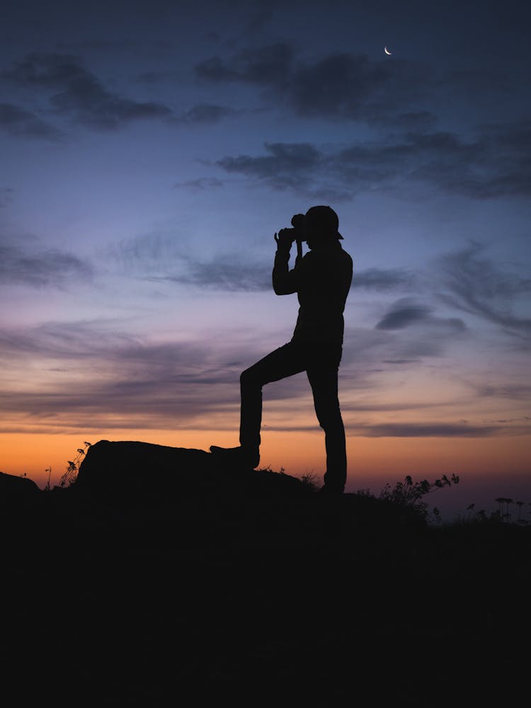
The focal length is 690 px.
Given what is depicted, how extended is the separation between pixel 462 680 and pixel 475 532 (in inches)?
195

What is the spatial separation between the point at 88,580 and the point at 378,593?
2.40m

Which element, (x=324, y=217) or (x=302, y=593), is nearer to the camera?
(x=302, y=593)

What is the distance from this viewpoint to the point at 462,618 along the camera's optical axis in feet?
17.3

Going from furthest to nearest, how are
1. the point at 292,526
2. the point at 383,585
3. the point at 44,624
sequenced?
the point at 292,526 → the point at 383,585 → the point at 44,624

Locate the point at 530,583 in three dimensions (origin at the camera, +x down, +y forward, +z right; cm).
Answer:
(209, 627, 242)

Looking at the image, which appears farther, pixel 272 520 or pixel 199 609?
pixel 272 520

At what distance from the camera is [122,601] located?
530 cm

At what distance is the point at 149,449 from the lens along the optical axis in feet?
30.8

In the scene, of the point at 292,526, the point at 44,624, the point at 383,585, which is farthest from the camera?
the point at 292,526

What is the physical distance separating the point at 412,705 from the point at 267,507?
4434 mm

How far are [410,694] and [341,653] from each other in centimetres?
64

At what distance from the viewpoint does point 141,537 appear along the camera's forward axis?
268 inches

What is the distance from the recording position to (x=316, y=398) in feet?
28.6

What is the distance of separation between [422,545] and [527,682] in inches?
138

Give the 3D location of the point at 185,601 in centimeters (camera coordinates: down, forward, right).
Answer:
(194, 538, -63)

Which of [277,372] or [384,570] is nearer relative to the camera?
[384,570]

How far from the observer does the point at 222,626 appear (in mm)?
4980

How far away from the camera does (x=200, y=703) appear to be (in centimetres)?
378

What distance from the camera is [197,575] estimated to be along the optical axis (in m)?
5.78

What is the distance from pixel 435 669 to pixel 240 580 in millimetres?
1969

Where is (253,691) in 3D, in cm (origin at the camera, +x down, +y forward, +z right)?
(193, 392, -7)

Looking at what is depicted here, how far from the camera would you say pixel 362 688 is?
397cm
